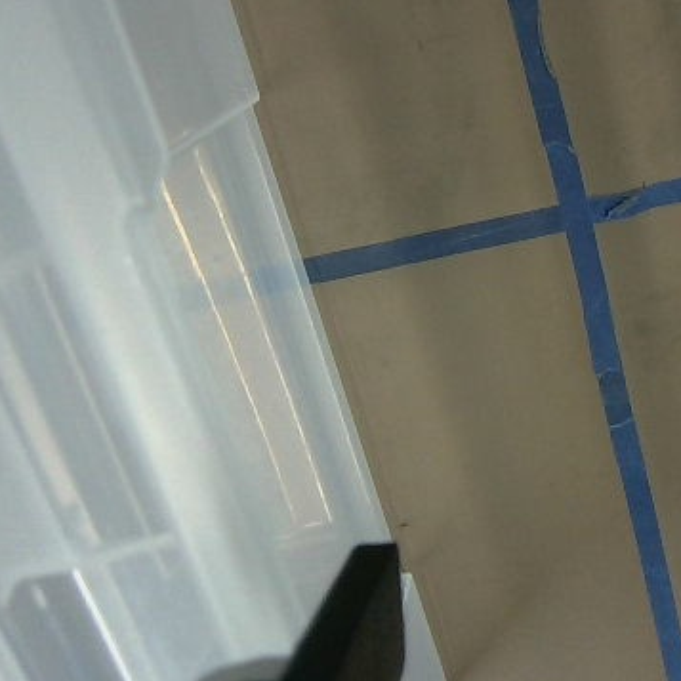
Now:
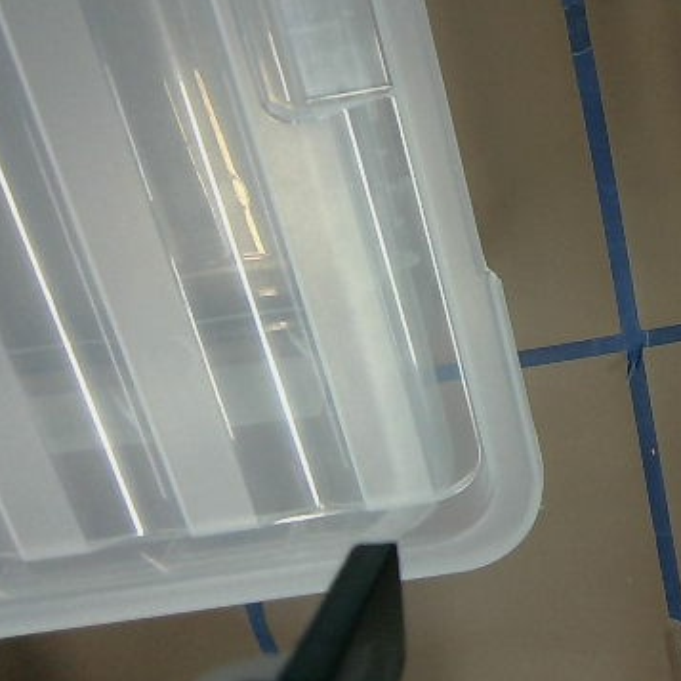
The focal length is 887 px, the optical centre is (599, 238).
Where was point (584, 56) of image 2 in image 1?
[624, 429]
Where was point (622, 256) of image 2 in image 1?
[677, 647]
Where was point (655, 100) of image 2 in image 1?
out of view
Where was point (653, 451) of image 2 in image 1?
out of view
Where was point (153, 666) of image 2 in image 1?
out of view
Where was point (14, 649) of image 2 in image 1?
out of view
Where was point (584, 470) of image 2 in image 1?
out of view
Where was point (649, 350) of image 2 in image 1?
out of view
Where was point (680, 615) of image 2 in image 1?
out of view
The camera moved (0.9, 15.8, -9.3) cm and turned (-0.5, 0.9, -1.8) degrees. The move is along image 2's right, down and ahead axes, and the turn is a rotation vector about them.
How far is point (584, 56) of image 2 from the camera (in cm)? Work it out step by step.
Match in image 1: (624, 429)
Lens distortion: small
With the camera's turn undone = (624, 429) rotated by (0.5, -0.9, 1.8) degrees = (604, 421)
Disparity in y = 421 - 56 = 365 px
Pixels from centre = 421 - 238 = 183 px
Depth = (focal length * move down - pixels from centre * move ahead) / disparity = (887 * 15.8 - 183 * (-9.3)) / 365 = (14014.6 - (-1701.9)) / 365 = 15716.5 / 365 = 43.1 cm
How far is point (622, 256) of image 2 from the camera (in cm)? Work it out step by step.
Match in image 1: (677, 647)
Lens distortion: small
With the camera's turn undone = (677, 647) rotated by (0.5, -0.9, 1.8) degrees = (650, 639)
Disparity in y = 639 - 256 = 383 px
Pixels from centre = 639 - 238 = 401 px
Depth = (focal length * move down - pixels from centre * move ahead) / disparity = (887 * 15.8 - 401 * (-9.3)) / 383 = (14014.6 - (-3729.3)) / 383 = 17743.9 / 383 = 46.3 cm
